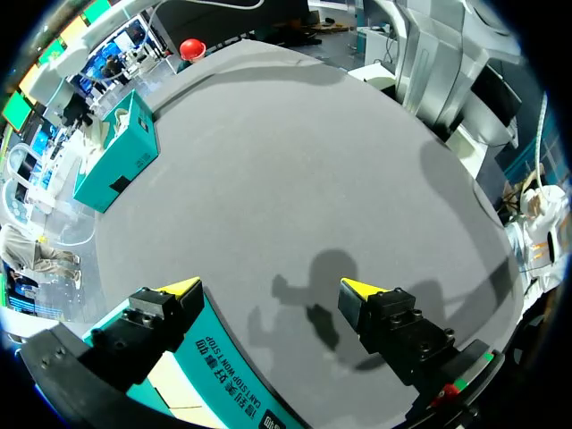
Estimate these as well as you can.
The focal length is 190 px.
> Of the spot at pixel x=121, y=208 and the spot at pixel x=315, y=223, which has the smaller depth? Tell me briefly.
The spot at pixel x=315, y=223, I think.
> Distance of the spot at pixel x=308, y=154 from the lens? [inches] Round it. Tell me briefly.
That's 14 inches.
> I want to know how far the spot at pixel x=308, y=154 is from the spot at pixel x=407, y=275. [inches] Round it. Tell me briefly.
I'd say 11 inches.
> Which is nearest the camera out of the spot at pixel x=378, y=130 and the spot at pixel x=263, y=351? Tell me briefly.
I'd say the spot at pixel x=263, y=351.
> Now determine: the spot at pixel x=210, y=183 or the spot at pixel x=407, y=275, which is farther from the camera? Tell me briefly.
The spot at pixel x=210, y=183, I'd say.
